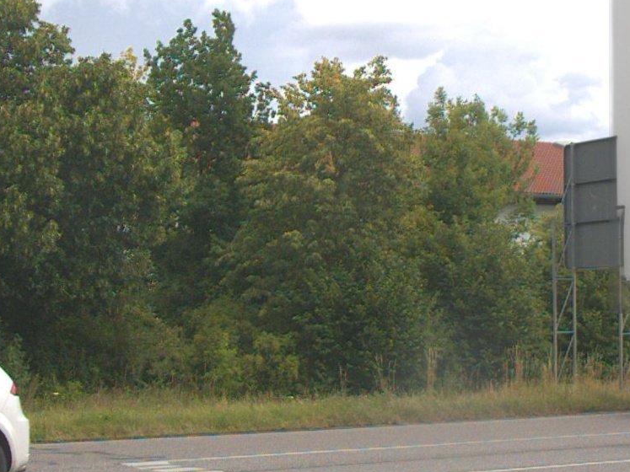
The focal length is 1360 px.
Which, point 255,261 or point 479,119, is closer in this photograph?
point 255,261

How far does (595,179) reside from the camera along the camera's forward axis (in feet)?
87.9

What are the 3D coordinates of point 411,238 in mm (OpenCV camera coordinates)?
(2418, 82, 34311)

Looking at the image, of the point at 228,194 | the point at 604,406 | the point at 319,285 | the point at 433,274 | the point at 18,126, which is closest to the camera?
the point at 604,406

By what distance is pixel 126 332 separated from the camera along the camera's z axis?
103ft

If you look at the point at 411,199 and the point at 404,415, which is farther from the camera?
the point at 411,199

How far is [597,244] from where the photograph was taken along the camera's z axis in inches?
1052

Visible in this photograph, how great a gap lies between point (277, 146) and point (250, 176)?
101 cm

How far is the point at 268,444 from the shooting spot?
1730 centimetres

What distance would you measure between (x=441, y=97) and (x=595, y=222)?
1510cm

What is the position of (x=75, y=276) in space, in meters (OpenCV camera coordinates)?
(-4.86, 0.78, 27.57)

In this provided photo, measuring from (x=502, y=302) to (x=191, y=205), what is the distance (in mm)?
8787

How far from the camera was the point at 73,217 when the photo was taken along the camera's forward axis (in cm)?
2740

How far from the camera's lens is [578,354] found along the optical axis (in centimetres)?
3335

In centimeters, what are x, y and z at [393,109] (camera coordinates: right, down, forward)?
(210, -322, 3675)

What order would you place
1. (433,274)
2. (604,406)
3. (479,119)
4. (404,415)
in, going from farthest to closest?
(479,119), (433,274), (604,406), (404,415)

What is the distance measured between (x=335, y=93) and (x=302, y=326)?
5.23 meters

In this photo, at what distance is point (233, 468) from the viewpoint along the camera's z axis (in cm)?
1393

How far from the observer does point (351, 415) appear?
21.0 m

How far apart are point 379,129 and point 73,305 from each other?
7970 millimetres

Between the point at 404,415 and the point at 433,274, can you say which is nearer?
the point at 404,415

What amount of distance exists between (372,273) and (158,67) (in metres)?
11.6

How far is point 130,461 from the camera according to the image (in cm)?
1509
